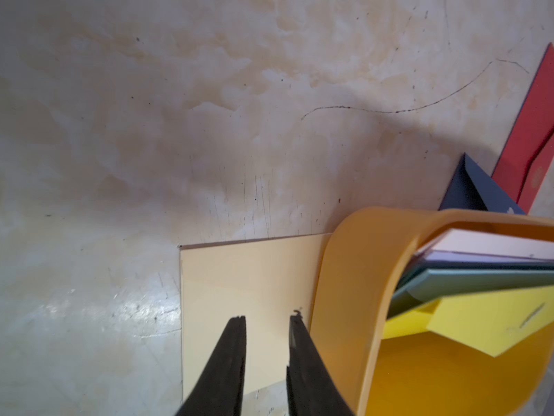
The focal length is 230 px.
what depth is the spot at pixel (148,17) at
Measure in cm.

about 10.4 cm

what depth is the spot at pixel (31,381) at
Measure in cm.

about 11.4 cm

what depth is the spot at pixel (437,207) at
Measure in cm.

about 23.2 cm

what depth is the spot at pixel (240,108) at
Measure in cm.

about 13.2 cm

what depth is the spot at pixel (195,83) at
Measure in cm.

about 11.9 cm

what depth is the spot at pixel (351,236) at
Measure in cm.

about 15.5 cm

